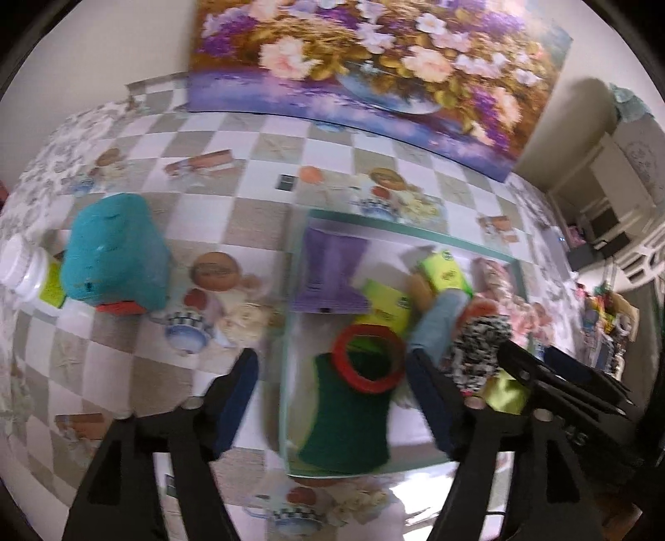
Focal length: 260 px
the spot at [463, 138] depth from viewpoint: 34 centimeters
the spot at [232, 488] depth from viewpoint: 16 centimeters
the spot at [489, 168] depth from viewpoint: 38 centimeters
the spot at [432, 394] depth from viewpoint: 8 centimeters
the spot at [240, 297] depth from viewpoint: 22 centimeters
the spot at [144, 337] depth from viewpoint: 19 centimeters
